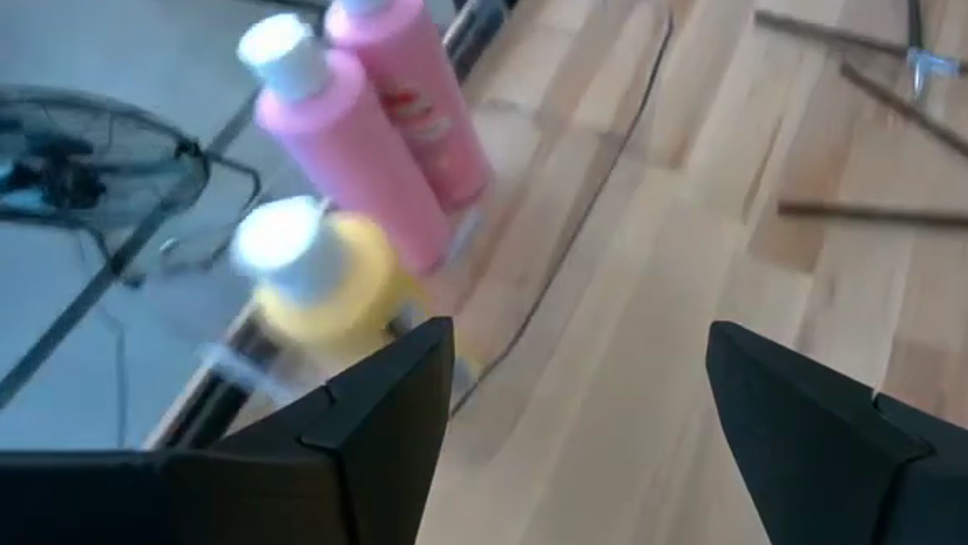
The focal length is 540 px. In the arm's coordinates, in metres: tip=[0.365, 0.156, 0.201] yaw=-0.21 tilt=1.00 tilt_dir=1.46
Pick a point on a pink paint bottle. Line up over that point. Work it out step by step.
Pink paint bottle: at (319, 112)
Spot straight below the gripper: (619, 528)
Offset right in the picture ≈ -0.105 m
Offset up in the picture ≈ 0.133 m
Picture right, in the arm's axes = (cos(yaw), sin(yaw)) = (cos(-0.21), sin(-0.21)) = (0.978, -0.208)
Picture up, in the arm's axes = (-sin(yaw), cos(yaw)) = (0.208, 0.978)
Move = offset right · picture right + offset up · picture up = -0.105 · (0.978, -0.208) + 0.133 · (0.208, 0.978) = (-0.075, 0.152) m
New position = tip + move = (0.365, 0.156) + (-0.075, 0.152) = (0.290, 0.308) m
Distance to move = √((-0.075)² + 0.152²) = 0.169 m
Lined up before moving (within 0.02 m)? 0.169 ≥ 0.02, so no
